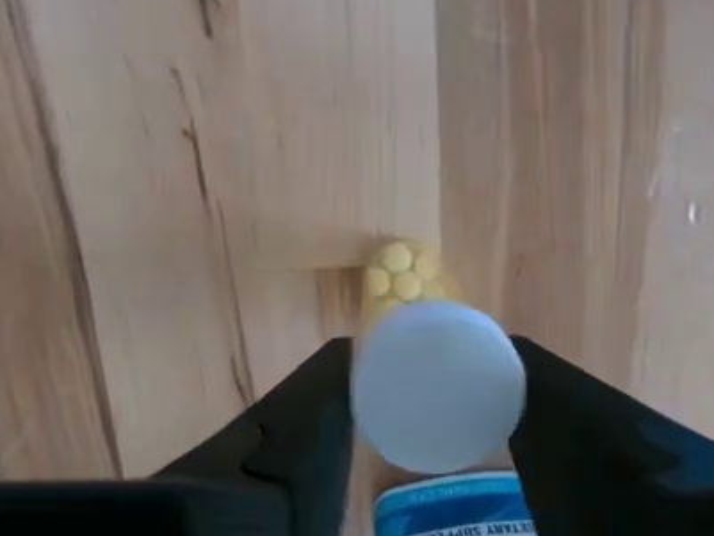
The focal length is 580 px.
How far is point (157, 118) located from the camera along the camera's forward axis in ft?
0.44

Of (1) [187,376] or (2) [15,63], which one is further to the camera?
(1) [187,376]

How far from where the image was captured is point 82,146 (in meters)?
0.14

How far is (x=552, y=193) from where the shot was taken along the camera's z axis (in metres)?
0.14

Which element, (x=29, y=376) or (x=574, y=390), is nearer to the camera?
(x=574, y=390)

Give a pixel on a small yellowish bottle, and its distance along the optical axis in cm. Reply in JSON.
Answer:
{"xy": [406, 273], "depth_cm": 13.8}

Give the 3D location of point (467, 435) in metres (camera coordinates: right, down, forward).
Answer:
(0.017, 0.025, 0.087)

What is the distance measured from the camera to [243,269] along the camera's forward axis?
144 mm

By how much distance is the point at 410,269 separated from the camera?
0.457 feet

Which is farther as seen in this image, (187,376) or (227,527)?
(187,376)

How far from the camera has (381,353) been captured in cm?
8.5

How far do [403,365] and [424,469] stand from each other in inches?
0.66

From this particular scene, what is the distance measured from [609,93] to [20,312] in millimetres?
153

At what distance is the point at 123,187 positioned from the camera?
5.44 inches

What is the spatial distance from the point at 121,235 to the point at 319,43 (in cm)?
6.6

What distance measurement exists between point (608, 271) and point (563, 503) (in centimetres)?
8.2

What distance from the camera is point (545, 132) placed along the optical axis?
13.5 cm

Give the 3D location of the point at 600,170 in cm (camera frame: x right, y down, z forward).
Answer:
(6.0, -2.4, 13.8)
